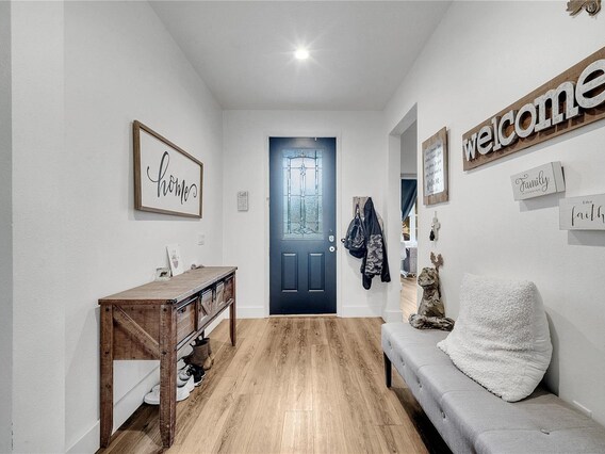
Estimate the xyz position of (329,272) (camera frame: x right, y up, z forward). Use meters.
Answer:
(0.36, -0.59, 3.58)

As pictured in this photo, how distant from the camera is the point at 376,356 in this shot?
8.06ft

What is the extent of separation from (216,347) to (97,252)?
1.62 m

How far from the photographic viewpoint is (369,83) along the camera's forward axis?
2907mm

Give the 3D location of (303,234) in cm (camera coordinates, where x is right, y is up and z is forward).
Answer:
(1, -10, 362)

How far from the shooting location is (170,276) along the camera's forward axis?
7.03 feet

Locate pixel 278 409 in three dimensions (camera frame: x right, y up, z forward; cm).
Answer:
(-15, -114, 175)

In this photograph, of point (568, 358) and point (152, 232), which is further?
point (152, 232)

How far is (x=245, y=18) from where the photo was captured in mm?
2033

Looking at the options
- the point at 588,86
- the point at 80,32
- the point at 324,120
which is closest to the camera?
the point at 588,86

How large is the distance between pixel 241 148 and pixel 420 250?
8.23 feet

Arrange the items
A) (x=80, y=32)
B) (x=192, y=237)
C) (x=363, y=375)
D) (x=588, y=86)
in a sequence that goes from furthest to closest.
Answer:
(x=192, y=237) > (x=363, y=375) > (x=80, y=32) > (x=588, y=86)

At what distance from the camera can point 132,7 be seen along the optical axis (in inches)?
69.7

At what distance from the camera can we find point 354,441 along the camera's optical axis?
1.46m

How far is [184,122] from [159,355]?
192 cm

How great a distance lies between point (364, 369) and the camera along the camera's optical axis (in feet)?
7.30

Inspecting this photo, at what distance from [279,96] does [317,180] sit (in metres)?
1.09

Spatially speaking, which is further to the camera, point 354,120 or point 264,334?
point 354,120

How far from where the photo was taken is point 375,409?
5.62 feet

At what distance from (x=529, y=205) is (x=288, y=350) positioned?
7.26 feet

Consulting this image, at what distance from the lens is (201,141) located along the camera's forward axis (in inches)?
114

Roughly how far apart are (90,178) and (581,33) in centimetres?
219
